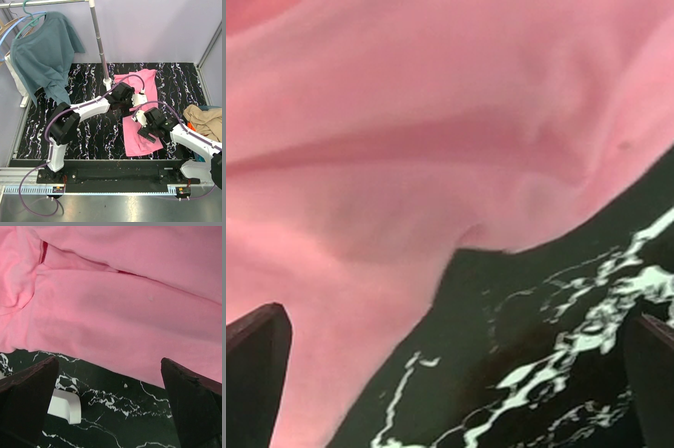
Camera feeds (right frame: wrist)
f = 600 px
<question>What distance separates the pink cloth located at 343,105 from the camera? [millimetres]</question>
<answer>I'd say 161 mm.</answer>
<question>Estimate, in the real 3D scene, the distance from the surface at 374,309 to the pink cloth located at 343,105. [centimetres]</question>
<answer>About 6.7 cm.</answer>
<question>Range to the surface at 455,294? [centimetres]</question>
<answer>It's about 20.9 cm away.</answer>
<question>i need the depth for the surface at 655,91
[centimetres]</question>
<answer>The camera is 17.9 cm from the surface at 655,91.</answer>
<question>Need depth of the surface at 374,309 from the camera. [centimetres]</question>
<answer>That's 19.3 cm.</answer>
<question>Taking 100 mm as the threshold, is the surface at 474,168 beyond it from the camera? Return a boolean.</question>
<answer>True</answer>
